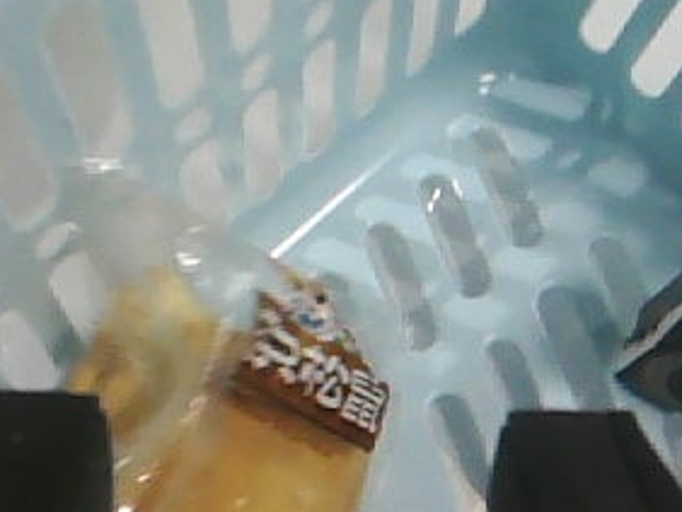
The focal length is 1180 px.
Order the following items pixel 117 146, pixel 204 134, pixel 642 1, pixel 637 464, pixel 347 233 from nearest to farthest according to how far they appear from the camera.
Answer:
pixel 637 464
pixel 117 146
pixel 204 134
pixel 642 1
pixel 347 233

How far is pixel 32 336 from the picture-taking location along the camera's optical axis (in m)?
0.278

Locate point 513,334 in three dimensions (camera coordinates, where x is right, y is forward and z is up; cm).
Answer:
(4.8, 33.1, -2.2)

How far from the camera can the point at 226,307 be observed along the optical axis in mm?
248

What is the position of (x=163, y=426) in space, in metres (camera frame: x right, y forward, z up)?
(-0.036, 0.243, -0.035)

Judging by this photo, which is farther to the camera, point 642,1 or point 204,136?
point 642,1

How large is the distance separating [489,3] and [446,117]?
0.116 ft

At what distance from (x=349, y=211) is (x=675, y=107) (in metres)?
0.095

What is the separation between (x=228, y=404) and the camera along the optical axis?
0.824 feet

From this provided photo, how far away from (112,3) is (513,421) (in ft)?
0.430

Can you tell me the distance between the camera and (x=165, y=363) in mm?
245

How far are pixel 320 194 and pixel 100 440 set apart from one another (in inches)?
9.00

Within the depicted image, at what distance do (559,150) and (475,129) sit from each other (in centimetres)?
2.6

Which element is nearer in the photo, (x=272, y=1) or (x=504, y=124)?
(x=272, y=1)

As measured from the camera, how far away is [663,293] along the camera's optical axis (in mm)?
311

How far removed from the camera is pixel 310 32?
28.5cm

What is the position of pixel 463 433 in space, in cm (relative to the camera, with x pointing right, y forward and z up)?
(3.3, 32.0, -4.7)

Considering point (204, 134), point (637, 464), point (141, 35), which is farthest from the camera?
point (204, 134)

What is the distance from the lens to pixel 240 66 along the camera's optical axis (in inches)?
10.67

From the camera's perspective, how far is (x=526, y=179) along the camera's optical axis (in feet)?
1.135

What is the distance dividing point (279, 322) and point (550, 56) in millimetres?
142

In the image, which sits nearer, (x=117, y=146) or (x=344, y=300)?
(x=117, y=146)

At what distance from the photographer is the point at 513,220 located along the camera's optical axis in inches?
13.45
